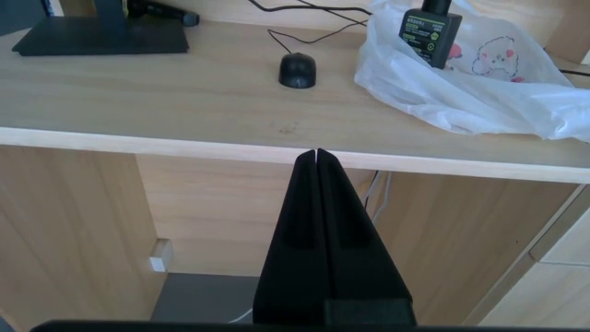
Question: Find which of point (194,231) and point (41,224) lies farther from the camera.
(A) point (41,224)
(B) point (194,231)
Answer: B

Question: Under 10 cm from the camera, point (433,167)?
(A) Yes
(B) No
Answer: B

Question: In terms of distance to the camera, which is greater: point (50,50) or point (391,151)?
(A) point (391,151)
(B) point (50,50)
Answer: B

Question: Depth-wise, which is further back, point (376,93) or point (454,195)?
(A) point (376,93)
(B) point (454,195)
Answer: B

